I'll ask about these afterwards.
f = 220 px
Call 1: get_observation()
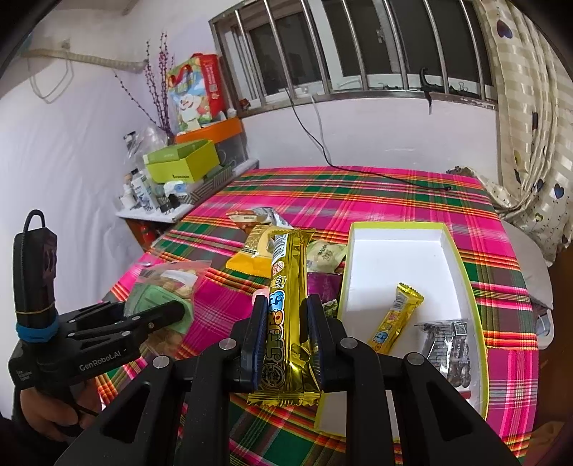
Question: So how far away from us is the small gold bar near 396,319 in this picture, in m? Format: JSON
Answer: {"result_m": 0.192}

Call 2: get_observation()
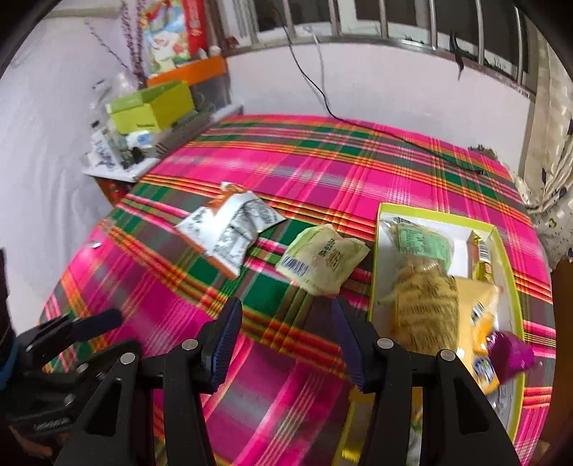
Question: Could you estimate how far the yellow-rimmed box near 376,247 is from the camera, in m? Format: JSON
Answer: {"result_m": 0.170}

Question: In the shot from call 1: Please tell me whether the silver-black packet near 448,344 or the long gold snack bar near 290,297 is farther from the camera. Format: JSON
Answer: {"result": "silver-black packet"}

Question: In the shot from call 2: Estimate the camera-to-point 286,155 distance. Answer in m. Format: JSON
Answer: {"result_m": 0.353}

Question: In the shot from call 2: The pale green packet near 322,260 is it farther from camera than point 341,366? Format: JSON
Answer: {"result": true}

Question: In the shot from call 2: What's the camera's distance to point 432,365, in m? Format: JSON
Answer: {"result_m": 0.062}

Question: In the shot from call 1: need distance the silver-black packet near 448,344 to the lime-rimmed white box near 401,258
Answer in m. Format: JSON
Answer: {"result_m": 0.153}

